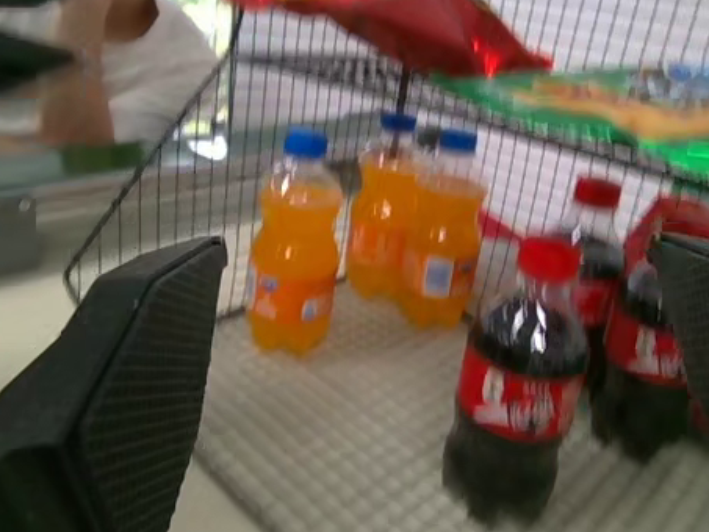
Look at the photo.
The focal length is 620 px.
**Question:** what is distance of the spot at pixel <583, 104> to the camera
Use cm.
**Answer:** 30.6 cm.

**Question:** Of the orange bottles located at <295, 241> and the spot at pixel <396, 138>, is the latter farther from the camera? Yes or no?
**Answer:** Yes.

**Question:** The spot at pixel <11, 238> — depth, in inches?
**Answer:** 19.8 in.

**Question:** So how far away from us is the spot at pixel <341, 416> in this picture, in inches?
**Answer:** 14.9 in.

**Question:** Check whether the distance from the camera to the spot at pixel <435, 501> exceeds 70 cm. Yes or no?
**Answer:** No.

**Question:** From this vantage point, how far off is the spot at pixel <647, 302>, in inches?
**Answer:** 14.1 in.

